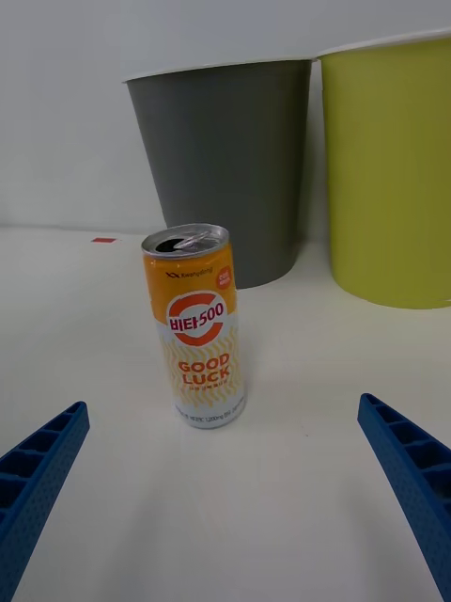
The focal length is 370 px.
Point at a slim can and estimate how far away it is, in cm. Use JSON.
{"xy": [197, 324], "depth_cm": 21.4}
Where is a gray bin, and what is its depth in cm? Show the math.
Position in the image: (231, 165)
Edge pixels: (218, 67), (245, 288)
Apparent size = √((245 − 218)² + (288 − 67)²) = 223 px
True size ≈ 22.5 cm
Depth = focal length × true size / apparent size = 370 × 22.5 / 223 = 37.3 cm
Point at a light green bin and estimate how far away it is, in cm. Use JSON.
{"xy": [389, 168], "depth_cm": 30.7}
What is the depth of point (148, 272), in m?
0.207
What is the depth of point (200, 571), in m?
0.180
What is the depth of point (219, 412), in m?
0.250
